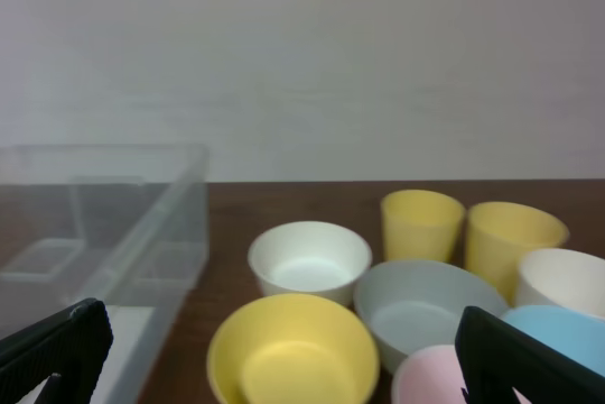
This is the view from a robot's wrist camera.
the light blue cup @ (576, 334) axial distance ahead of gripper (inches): 4
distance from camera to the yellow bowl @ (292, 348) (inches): 12
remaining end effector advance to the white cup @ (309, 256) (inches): 11
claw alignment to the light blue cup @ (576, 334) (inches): 7 to the right / 4 down
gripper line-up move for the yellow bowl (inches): 0 to the right / 7 down
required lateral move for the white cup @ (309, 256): right
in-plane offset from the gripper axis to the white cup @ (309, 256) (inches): 1 to the right / 6 down
